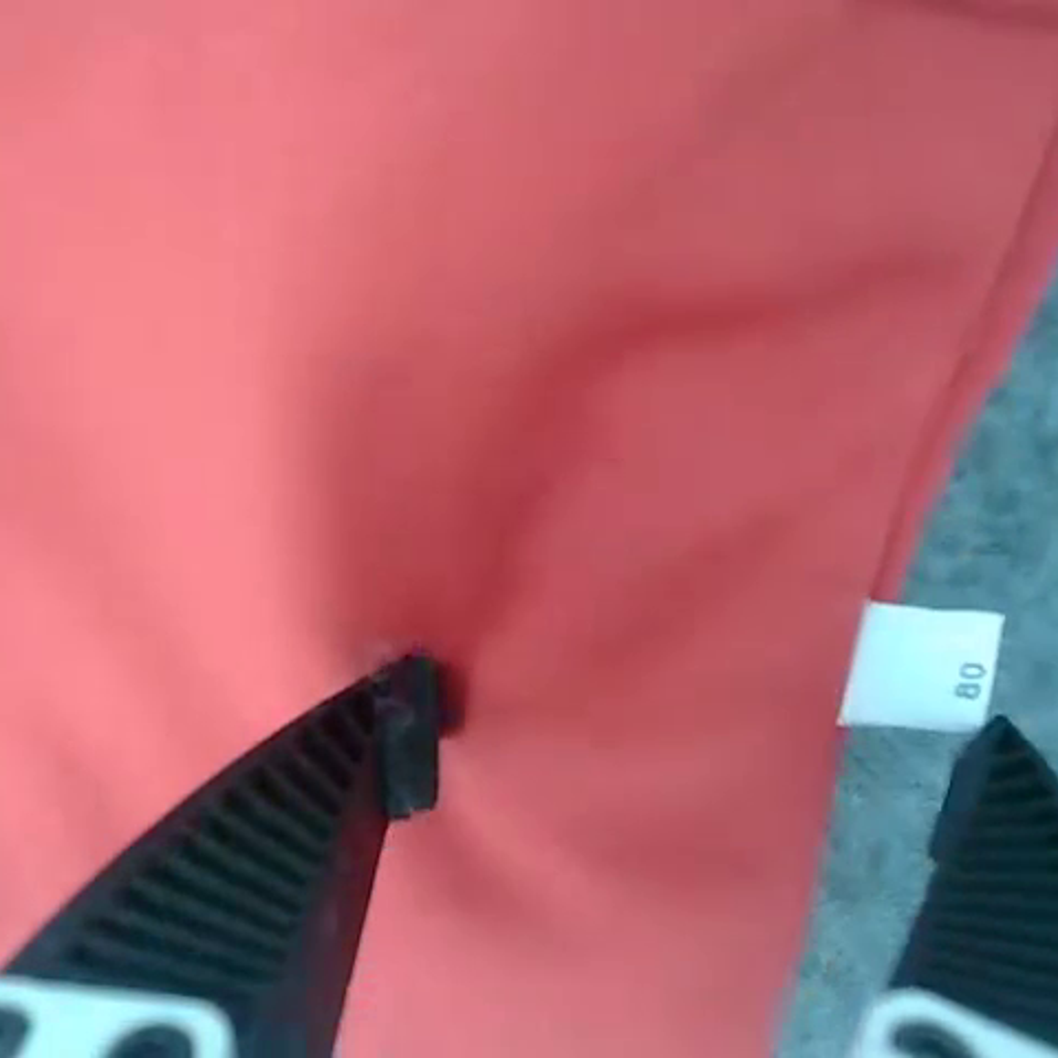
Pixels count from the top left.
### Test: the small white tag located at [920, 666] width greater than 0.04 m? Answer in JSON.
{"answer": false}

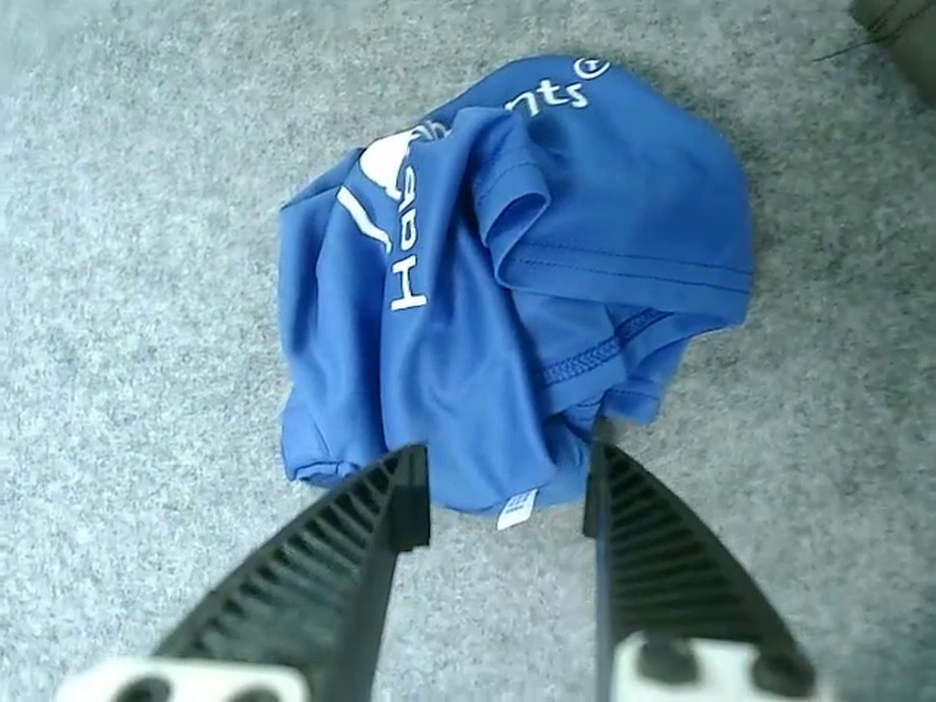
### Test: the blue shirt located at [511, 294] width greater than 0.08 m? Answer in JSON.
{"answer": true}

